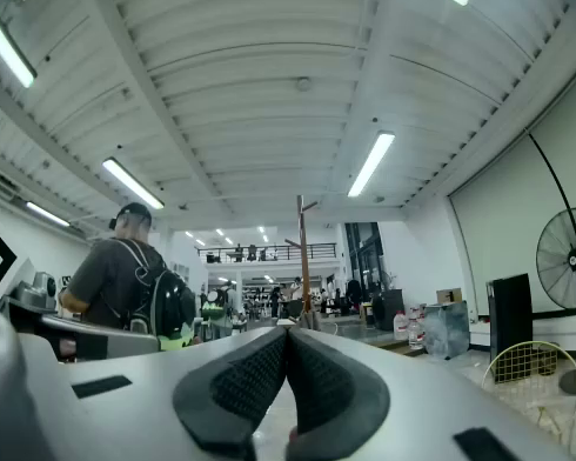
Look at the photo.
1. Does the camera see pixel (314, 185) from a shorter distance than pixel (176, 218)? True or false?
true
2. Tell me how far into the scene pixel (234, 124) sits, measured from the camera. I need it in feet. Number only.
6.6
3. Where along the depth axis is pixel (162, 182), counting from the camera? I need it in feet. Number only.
9.4
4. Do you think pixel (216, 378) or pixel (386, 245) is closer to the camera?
pixel (216, 378)
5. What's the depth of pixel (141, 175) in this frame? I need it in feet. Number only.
8.5
